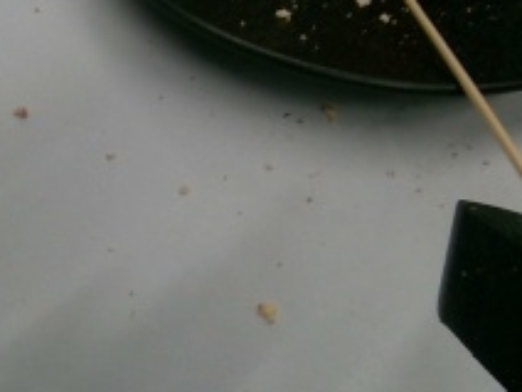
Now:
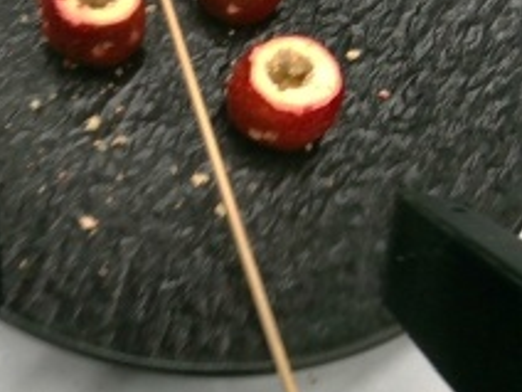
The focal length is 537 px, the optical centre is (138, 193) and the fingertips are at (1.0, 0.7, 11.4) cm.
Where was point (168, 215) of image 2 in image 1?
[342, 21]
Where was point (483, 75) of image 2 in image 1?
out of view
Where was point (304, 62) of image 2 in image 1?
out of view
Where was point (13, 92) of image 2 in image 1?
out of view
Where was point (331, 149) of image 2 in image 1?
out of view
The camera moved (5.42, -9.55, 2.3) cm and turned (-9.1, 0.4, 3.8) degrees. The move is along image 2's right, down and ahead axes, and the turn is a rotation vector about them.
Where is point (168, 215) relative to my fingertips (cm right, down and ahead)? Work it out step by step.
In image 1: (342, 21)
Lens distortion: small
Corrected for the turn = (342, 21) rotated by (9.1, -0.4, -3.8) degrees = (336, -93)
Parallax in y = -93 - 215 = -308 px
Pixels from centre = -93 - 193 = -286 px
Depth = (focal length · move down - pixels from centre · move ahead) / parallax = (537 · (-9.55) - (-286) · 2.3) / (-308) = (-5128.35 - (-657.8)) / (-308) = -4470.55 / (-308) = 14.5 cm
Right of the camera = (x - centre x) · depth / focal length = (168 - 138) · 14.5 / 537 = 0.8 cm
Down from the camera = (y - centre y) · depth / focal length = (215 - 193) · 14.5 / 537 = 0.6 cm
From the fingertips = (right, down, depth) - fingertips = (0.8, 0.6, 14.5) - (1.0, 0.7, 11.4) = (-0.2, -0.1, 3.1) cm
Would the fingertips close on that exact spot? no
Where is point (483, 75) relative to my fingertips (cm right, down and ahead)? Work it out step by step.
In image 1: out of view, so can't triangulate
Depth by eye ≈ 15.5 cm
Right of the camera = (x - centre x) · depth / focal length = (483 - 138) · 15.5 / 537 = 10.0 cm
Down from the camera = (y - centre y) · depth / focal length = (75 - 193) · 15.5 / 537 = -3.4 cm
From the fingertips = (right, down, depth) - fingertips = (10.0, -3.4, 15.5) - (1.0, 0.7, 11.4) = (9.0, -4.1, 4.1) cm
Would the fingertips close on that exact spot? no
